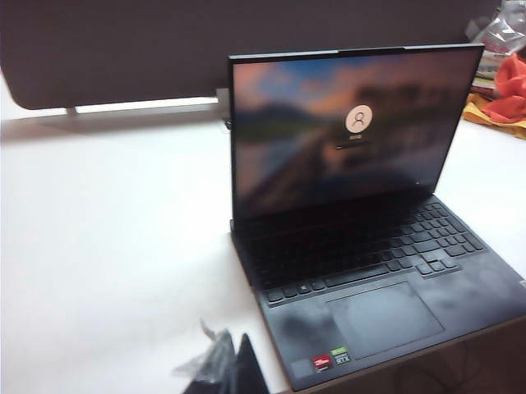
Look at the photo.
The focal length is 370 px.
### What forward distance along the gripper's axis separates the fingertips from the laptop at (367, 274)? Measure in inches. Leave out the unit.
12.7

### how much distance between gripper fingers and the touchpad
Measure in inches. Leave out the unit.
15.4

### With respect to the gripper, is the laptop at (367, 274) located on the left or on the right?
right

